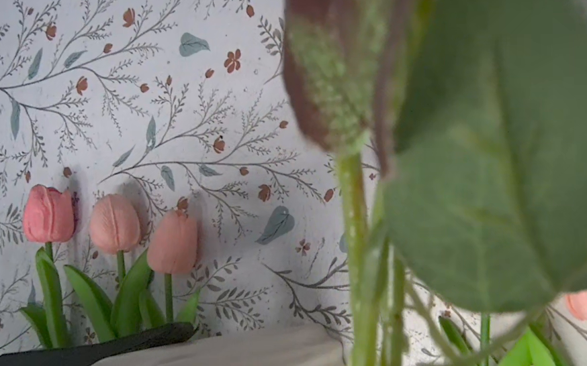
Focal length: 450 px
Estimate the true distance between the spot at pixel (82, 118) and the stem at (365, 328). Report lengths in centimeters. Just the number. 43.5
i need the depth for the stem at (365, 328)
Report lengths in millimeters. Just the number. 81
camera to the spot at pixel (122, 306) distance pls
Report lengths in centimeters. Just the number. 37.5
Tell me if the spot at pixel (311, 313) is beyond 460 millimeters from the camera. No.
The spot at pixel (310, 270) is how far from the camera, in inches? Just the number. 12.0
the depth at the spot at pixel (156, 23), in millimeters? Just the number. 423
